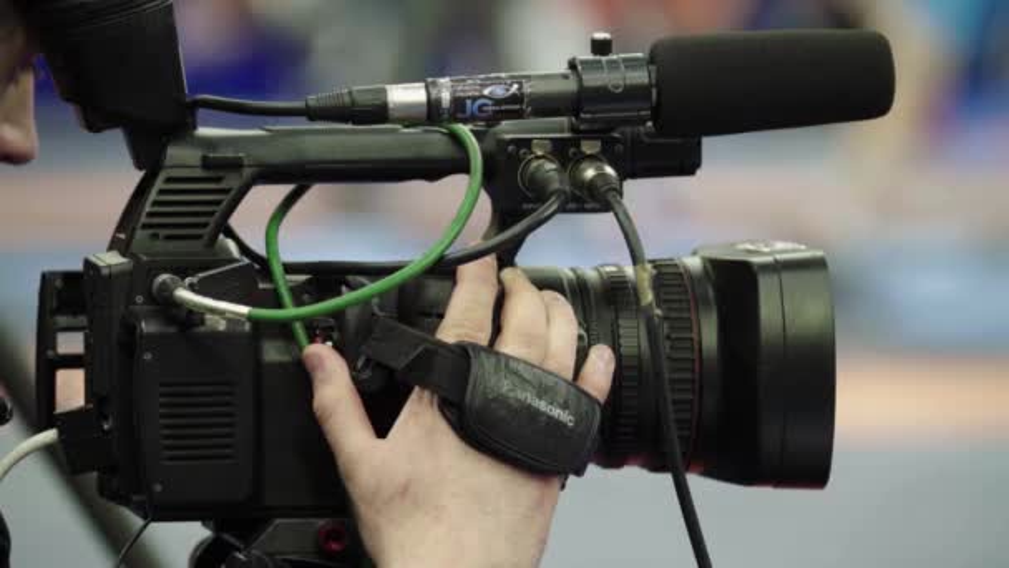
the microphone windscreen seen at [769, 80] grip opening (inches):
1.6
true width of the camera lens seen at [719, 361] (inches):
4.5
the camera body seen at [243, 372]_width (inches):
6.8
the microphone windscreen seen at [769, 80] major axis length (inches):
4.0
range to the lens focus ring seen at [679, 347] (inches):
44.8
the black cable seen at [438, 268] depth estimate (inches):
42.5
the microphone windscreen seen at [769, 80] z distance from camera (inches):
42.5
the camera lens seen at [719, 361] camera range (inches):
45.1
